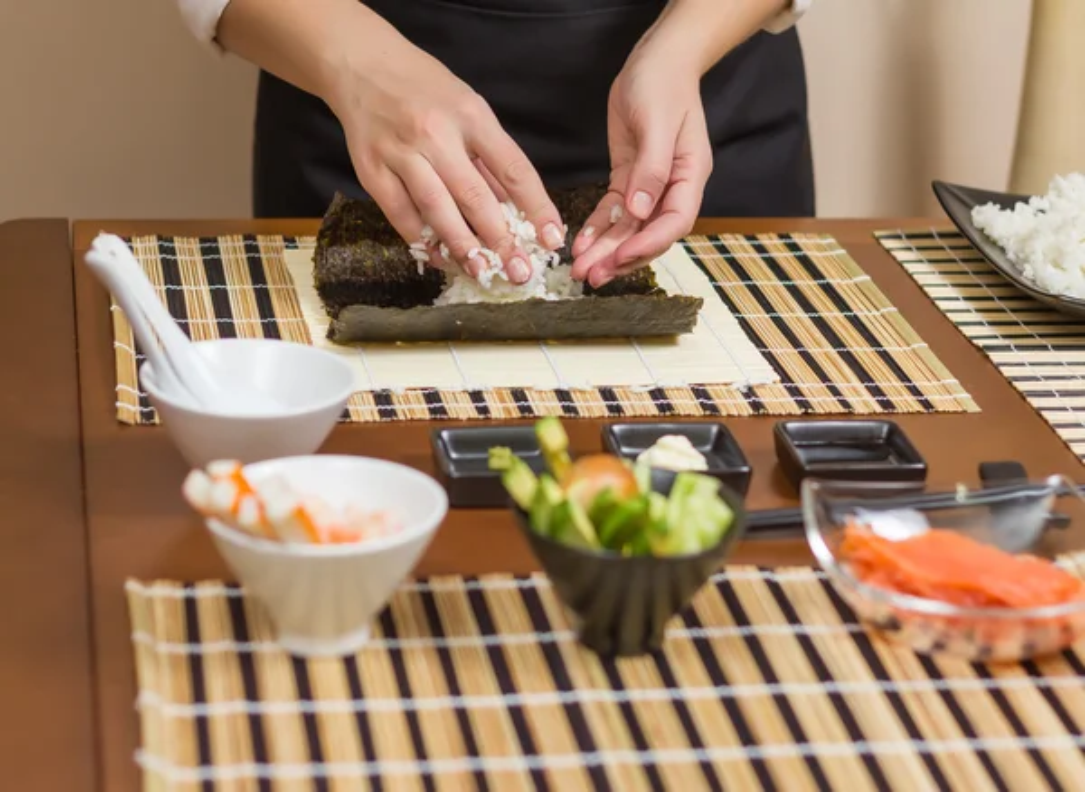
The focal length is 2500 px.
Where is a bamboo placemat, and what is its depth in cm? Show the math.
Pixel: (744, 272)
Opposite edges: (114, 315), (968, 395)
Apparent size = √((968 − 114)² + (395 − 315)²) = 858 px
Actual size ≈ 47.2 cm
Depth = focal length × actual size ÷ apparent size = 2500 × 47.2 ÷ 858 = 137.5 cm
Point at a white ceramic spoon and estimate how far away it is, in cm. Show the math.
Pixel: (169, 335)
Opposite edges: (91, 245), (237, 413)
Apparent size = √((237 − 91)² + (413 − 245)²) = 223 px
Actual size ≈ 10.0 cm
Depth = focal length × actual size ÷ apparent size = 2500 × 10.0 ÷ 223 = 112.1 cm
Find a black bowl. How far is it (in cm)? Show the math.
Pixel: (630, 583)
Opposite edges: (559, 599), (744, 532)
Apparent size = √((744 − 559)² + (599 − 532)²) = 197 px
Actual size ≈ 7.7 cm
Depth = focal length × actual size ÷ apparent size = 2500 × 7.7 ÷ 197 = 97.7 cm
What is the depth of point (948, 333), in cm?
139.4
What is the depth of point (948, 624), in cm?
100.8
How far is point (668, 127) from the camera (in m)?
1.38
